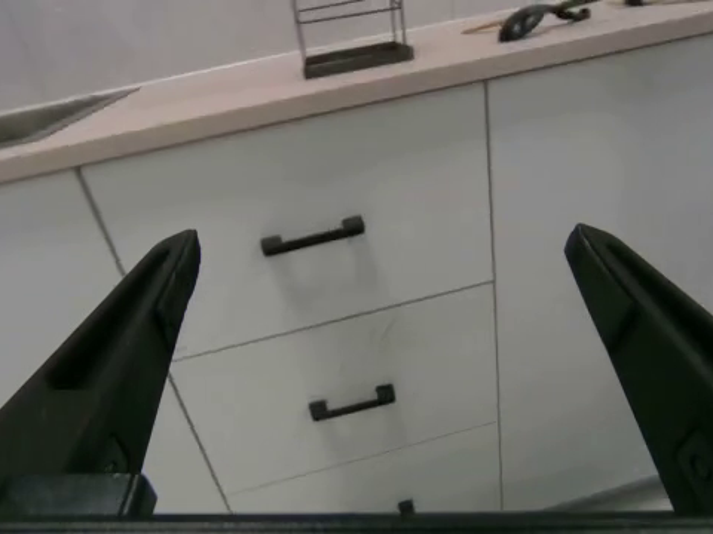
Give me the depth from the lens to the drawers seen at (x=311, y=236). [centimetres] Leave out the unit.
46.8
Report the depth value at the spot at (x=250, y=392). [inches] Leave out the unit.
21.6
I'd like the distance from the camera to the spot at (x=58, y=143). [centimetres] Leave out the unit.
41.7
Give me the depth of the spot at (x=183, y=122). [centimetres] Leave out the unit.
40.7
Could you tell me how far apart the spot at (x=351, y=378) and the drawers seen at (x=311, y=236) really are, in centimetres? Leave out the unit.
19.3
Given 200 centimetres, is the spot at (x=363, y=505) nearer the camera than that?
Yes.
